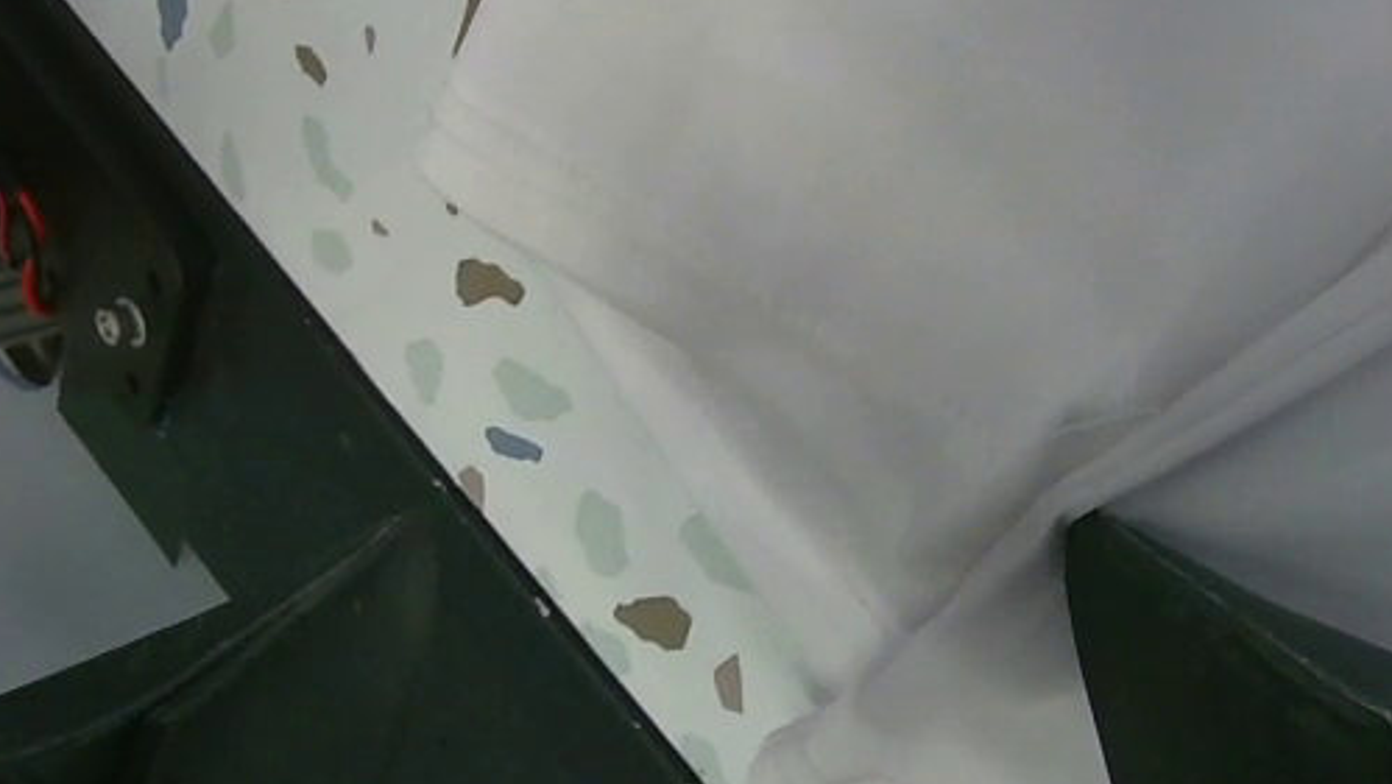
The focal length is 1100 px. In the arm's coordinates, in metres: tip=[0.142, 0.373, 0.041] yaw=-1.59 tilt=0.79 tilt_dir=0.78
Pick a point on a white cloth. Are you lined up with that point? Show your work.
White cloth: at (1025, 126)
Going straight down, the gripper lands at: (861, 472)
Gap right in the image: about 0.022 m
Gap up in the image: about 0.053 m
Image right, in the arm's axes = (cos(yaw), sin(yaw)) = (cos(-1.59), sin(-1.59)) = (-0.019, -1.000)
Image up, in the arm's axes = (-sin(yaw), cos(yaw)) = (1.000, -0.019)
Move = gap right * image right + gap up * image up = 0.022 * (-0.019, -1.000) + 0.053 * (1.000, -0.019) = (0.053, -0.023) m
New position = tip + move = (0.142, 0.373) + (0.053, -0.023) = (0.195, 0.350) m
Length of the move = sqrt(0.053^2 + (-0.023)^2) = 0.058 m
Lined up (within 0.02 m)? 0.058 >= 0.02, so no
